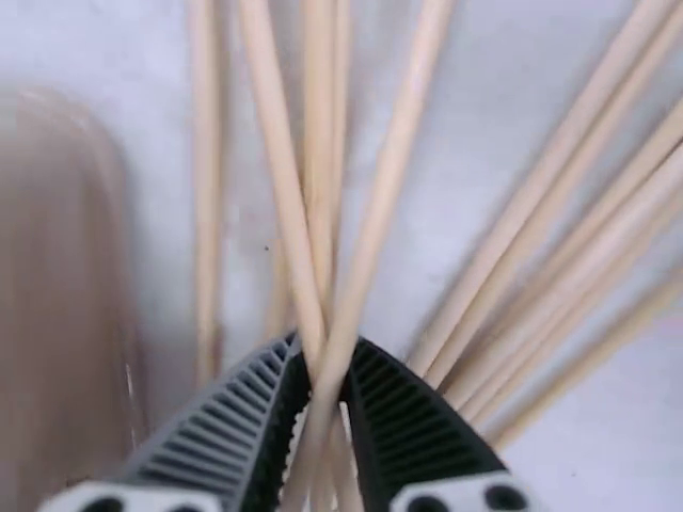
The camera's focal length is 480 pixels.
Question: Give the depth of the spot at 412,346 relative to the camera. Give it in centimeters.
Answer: 15.3cm

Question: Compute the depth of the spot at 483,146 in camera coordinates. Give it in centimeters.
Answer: 12.2cm

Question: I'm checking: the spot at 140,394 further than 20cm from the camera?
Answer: no

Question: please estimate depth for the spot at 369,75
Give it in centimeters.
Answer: 11.4cm

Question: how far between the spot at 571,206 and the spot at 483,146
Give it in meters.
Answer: 0.031m

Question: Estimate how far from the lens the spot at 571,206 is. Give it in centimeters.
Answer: 13.0cm

